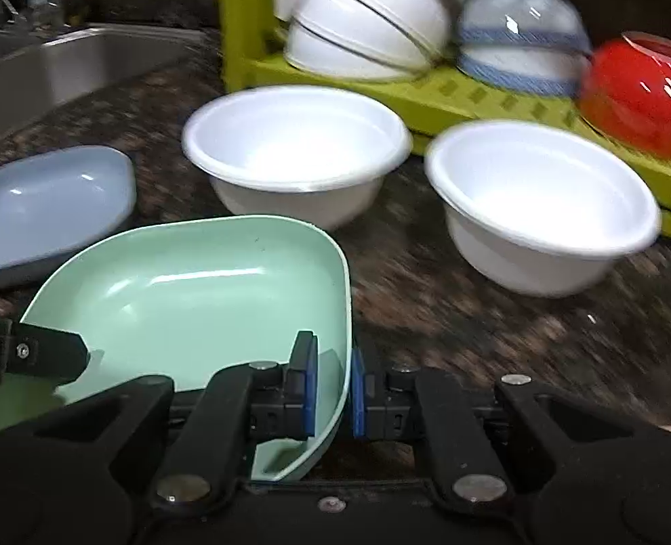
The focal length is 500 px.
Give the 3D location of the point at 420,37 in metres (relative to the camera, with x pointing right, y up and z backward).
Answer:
(0.065, 0.177, -0.350)

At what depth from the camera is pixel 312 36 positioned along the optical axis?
358mm

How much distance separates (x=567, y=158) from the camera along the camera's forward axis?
28.0 cm

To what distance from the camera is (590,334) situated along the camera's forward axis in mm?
241

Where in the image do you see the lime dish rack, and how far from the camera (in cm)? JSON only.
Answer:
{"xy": [463, 101], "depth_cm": 34.3}

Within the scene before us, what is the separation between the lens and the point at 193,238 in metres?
0.194

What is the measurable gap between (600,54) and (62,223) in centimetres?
39.7

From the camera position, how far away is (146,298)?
19.0 cm

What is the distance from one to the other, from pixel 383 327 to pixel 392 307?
0.051ft

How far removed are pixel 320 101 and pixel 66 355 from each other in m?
0.239

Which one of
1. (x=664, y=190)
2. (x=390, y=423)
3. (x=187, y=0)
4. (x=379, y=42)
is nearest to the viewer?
(x=390, y=423)

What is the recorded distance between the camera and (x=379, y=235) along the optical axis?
0.305 m

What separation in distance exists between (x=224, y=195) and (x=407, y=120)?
0.150 meters

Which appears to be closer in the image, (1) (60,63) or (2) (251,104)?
(2) (251,104)

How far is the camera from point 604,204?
26.0 cm

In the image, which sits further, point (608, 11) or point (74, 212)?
point (608, 11)

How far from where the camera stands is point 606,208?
0.848 ft

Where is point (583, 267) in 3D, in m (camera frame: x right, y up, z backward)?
(0.117, 0.000, -0.219)
